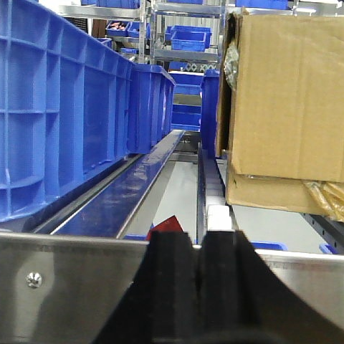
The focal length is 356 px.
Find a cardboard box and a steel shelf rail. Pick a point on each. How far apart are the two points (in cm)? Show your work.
Cardboard box: pixel (325, 107), depth ≈ 34.0 cm
Steel shelf rail: pixel (53, 280), depth ≈ 21.6 cm
Offset across the image ≈ 24.2 cm
Depth offset = 34.0 - 21.6 = 12.4 cm
Distance = √(offset across the image² + depth offset²) = √(24.2² + 12.4²) = 27.2 cm
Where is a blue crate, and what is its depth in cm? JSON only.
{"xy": [39, 107], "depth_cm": 28.1}
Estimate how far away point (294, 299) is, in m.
0.078
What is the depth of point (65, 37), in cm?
31.6
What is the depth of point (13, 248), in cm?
21.2
